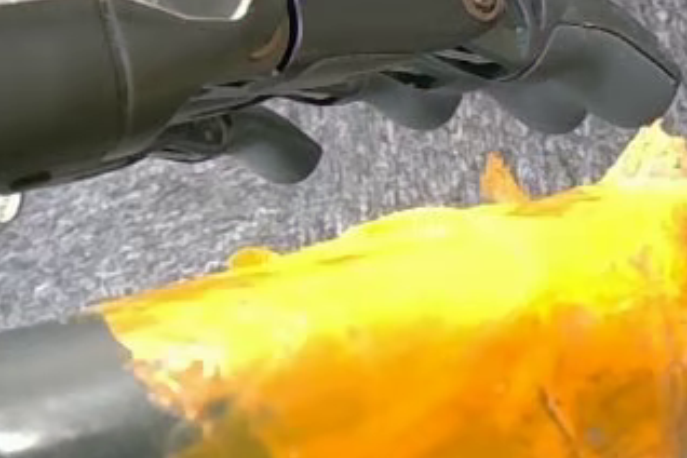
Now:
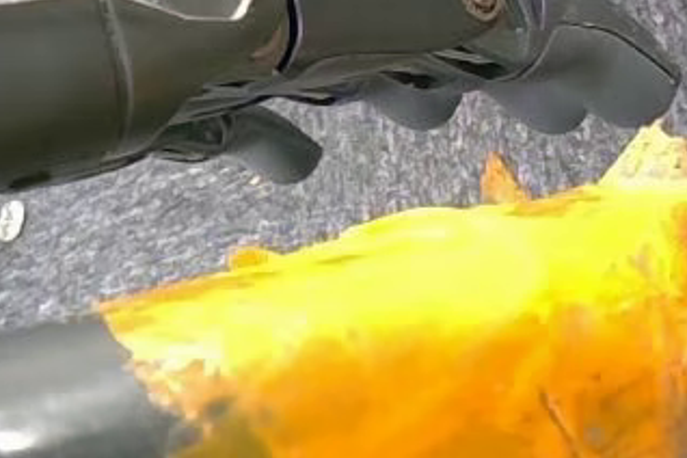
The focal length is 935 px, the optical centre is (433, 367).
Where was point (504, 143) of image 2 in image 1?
[503, 136]
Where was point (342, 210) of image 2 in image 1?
[340, 199]
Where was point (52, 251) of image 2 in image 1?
[49, 234]
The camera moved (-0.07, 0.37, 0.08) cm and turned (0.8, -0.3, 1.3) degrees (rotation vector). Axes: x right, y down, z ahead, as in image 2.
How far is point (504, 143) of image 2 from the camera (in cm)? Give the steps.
Same point in image 1: (503, 136)
Lens distortion: small
With the camera's turn undone = (503, 136) rotated by (-0.8, 0.3, -1.3) degrees = (503, 148)
Shift in y = 148 − 143 = 5 px, too small to triangulate
Depth by eye ≈ 72.8 cm
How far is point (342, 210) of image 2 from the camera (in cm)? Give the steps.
Same point in image 1: (340, 199)
Lens distortion: small
With the camera's turn undone = (340, 199) rotated by (-0.8, 0.3, -1.3) degrees = (342, 215)
Shift in y = 215 − 210 = 5 px, too small to triangulate
Depth by eye ≈ 79.9 cm
